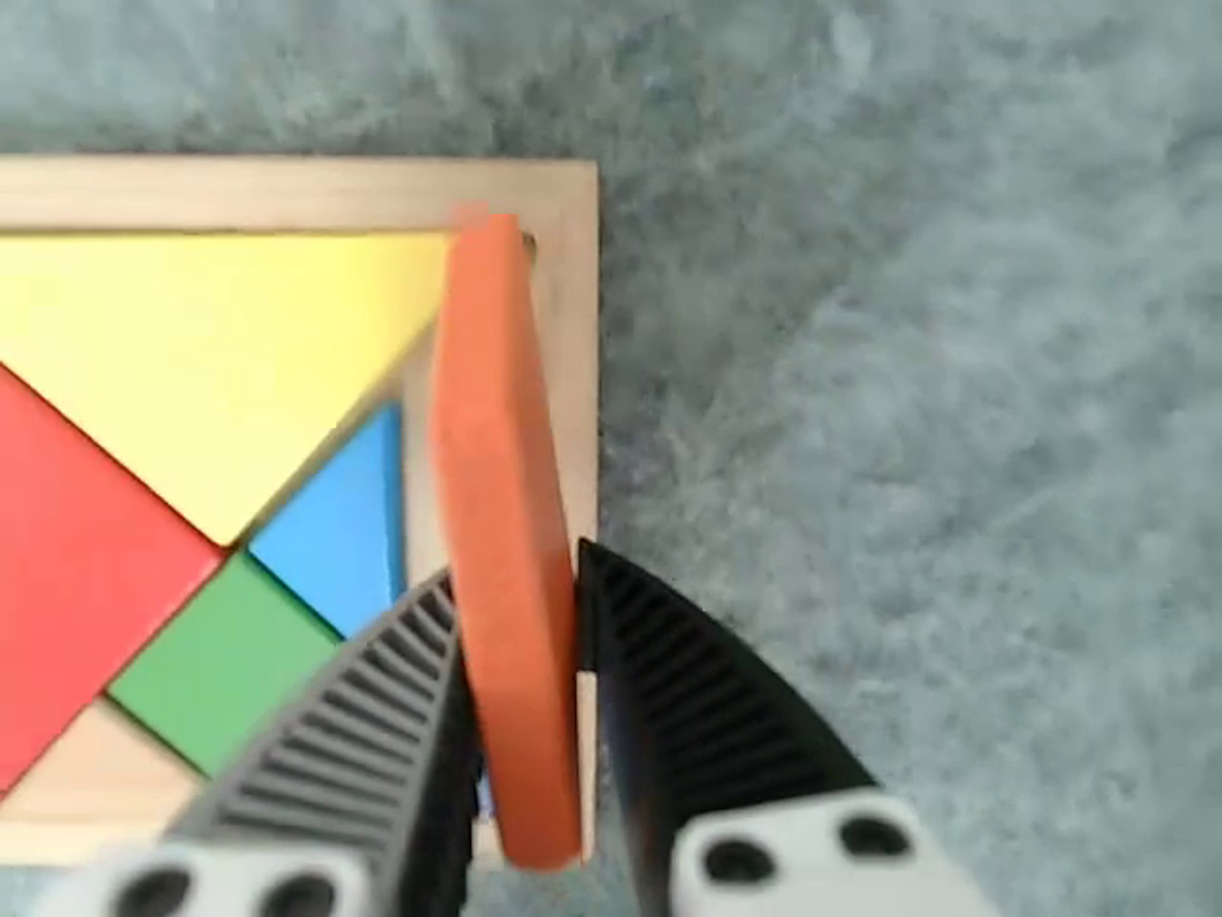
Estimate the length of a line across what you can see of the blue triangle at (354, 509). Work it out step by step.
Real span ≈ 1.9 cm
Endpoints: (317, 473), (401, 553)
Span in pixels = √((401 − 317)² + (553 − 473)²) = 116 px
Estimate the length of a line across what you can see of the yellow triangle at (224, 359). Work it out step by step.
Real span ≈ 4.9 cm
Endpoints: (224, 234), (225, 546)
Span in pixels = √((225 − 224)² + (546 − 234)²) = 312 px
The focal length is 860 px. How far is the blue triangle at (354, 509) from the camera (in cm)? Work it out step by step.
Distance = focal length × real span / span in pixels = 860 × 1.9 / 116 = 14.1 cm
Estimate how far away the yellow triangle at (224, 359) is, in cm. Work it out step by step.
Distance = focal length × real span / span in pixels = 860 × 4.9 / 312 = 13.5 cm
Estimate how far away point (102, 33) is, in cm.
13.2
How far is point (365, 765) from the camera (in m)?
0.085
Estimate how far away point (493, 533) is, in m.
0.087
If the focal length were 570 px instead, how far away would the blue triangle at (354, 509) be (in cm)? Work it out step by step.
Distance = focal length × real span / span in pixels = 570 × 1.9 / 116 = 9.3 cm
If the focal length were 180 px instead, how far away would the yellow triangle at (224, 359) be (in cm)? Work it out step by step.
Distance = focal length × real span / span in pixels = 180 × 4.9 / 312 = 2.8 cm
